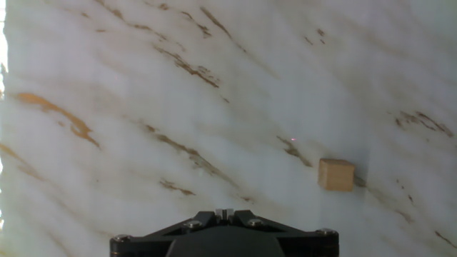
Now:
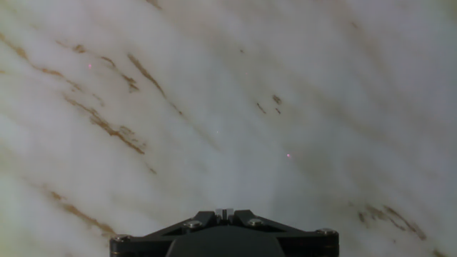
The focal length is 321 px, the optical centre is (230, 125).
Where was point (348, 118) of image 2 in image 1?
[377, 42]
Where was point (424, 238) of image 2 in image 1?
[450, 136]
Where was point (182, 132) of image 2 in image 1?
[247, 66]
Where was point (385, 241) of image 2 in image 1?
[418, 142]
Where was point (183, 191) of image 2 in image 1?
[252, 115]
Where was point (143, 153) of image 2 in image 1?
[218, 86]
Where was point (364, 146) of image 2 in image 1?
[393, 64]
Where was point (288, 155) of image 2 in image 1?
[333, 77]
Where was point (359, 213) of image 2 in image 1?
[395, 120]
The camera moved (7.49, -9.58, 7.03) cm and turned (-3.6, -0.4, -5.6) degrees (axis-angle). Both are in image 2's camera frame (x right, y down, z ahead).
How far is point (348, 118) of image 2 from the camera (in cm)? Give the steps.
Same point in image 1: (377, 42)
Lens distortion: small
Corrected for the turn = (377, 42) rotated by (3.6, 0.4, 5.6) degrees = (391, 35)
Parallax in y = 35 - 118 = -83 px
Pixels from centre = 35 - 125 = -90 px
Depth = (focal length × move down - pixels from centre × move ahead) / parallax = (321 × (-9.58) - (-90) × 7.03) / (-83) = (-3075.18 - (-632.7)) / (-83) = -2442.48 / (-83) = 29.4 cm
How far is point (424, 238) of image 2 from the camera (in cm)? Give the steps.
Same point in image 1: (450, 136)
Lens distortion: small
Corrected for the turn = (450, 136) rotated by (3.6, 0.4, 5.6) degrees = (452, 137)
Parallax in y = 137 - 238 = -101 px
Pixels from centre = 137 - 125 = 12 px
Depth = (focal length × move down - pixels from centre × move ahead) / parallax = (321 × (-9.58) - 12 × 7.03) / (-101) = (-3075.18 - 84.36) / (-101) = -3159.54 / (-101) = 31.3 cm
